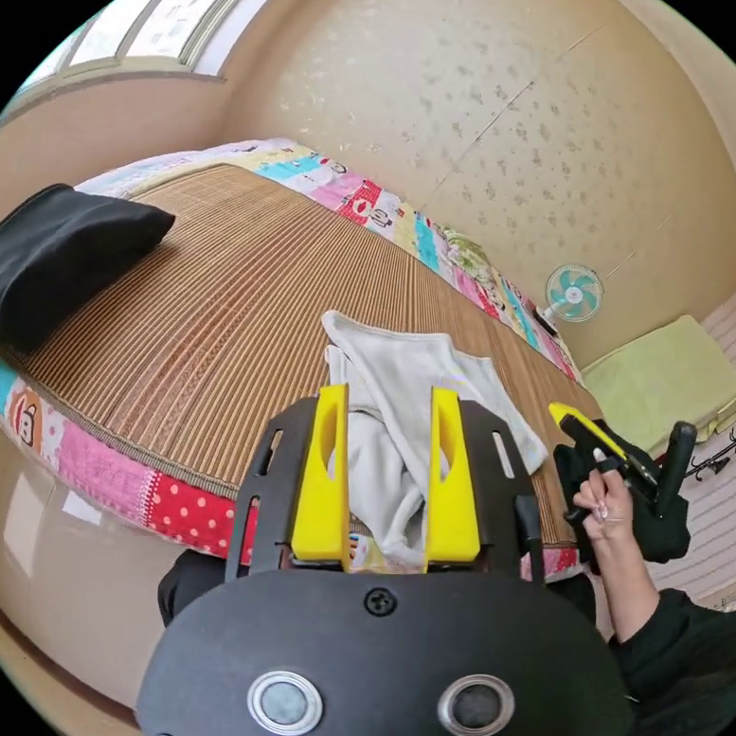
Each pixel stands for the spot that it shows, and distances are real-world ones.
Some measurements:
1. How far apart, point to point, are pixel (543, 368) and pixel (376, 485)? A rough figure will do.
91 cm
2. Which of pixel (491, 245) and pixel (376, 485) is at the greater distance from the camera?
Pixel (491, 245)
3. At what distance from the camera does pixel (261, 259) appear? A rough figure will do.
43 cm
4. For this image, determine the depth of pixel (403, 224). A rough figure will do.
102 cm
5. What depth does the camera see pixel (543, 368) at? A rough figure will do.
87 cm
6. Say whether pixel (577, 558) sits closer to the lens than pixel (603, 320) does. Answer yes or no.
Yes
